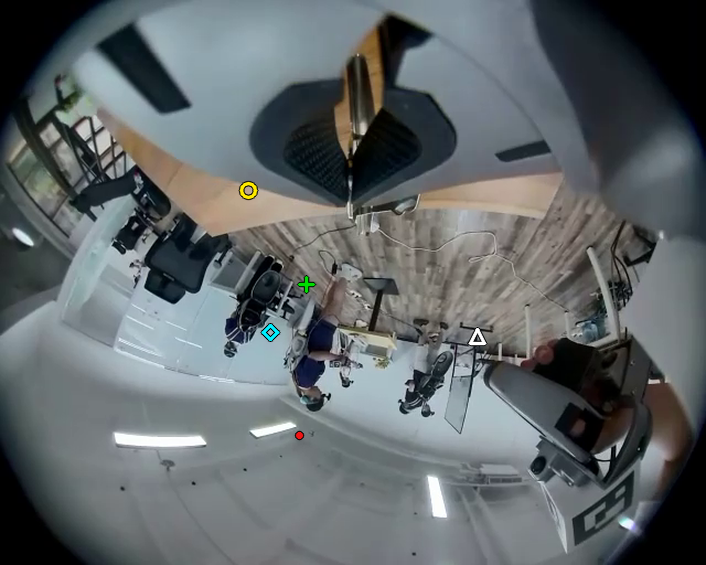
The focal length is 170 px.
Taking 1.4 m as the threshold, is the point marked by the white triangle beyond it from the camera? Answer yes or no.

Yes.

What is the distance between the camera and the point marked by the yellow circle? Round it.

0.3 m.

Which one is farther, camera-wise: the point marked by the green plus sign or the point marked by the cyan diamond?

The point marked by the cyan diamond.

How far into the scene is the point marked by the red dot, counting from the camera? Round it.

3.6 m.

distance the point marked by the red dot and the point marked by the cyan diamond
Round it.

3.1 m.

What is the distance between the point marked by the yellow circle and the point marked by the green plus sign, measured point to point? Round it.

2.7 m.

